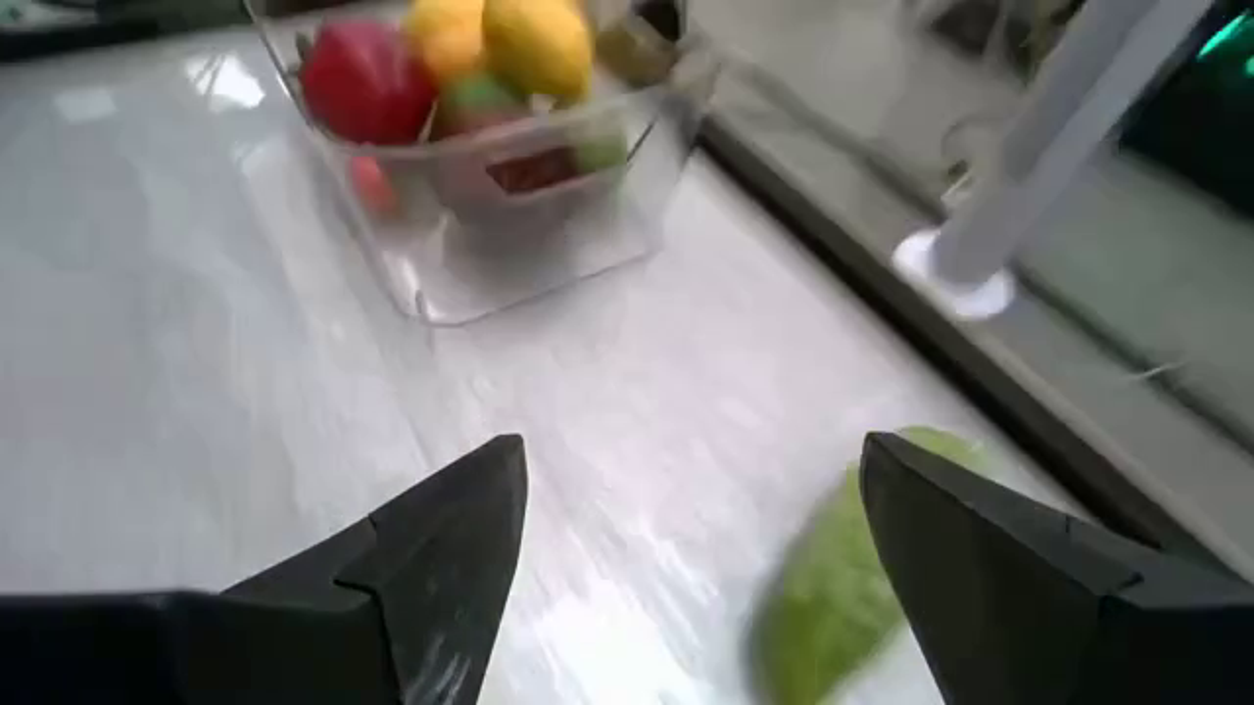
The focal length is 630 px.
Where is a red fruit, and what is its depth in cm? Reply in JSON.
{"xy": [367, 89], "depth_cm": 33.0}
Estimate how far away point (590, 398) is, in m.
0.305
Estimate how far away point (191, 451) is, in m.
0.273
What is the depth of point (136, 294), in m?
0.325
